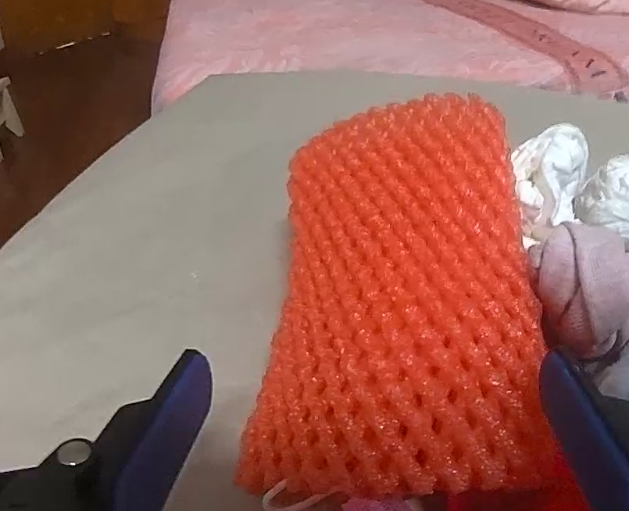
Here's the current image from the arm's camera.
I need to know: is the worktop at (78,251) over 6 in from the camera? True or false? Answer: true
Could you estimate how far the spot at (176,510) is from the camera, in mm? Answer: The camera is 139 mm from the spot at (176,510).
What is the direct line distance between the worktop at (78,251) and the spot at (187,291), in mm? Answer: 82 mm or so.
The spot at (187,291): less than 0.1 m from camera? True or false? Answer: false
